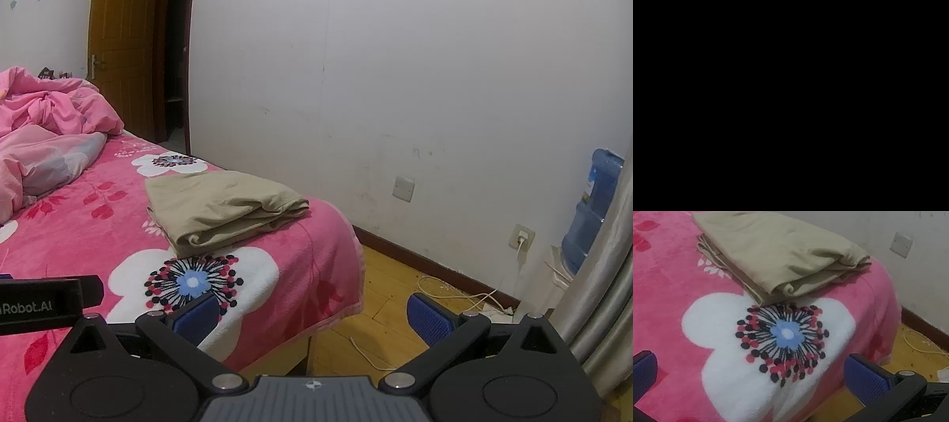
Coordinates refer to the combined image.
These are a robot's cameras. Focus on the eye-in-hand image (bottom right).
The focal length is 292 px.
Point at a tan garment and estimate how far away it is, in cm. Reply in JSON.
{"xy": [780, 252], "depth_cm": 40.2}
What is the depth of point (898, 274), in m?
1.155
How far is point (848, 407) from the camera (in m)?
0.816
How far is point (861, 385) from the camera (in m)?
0.118
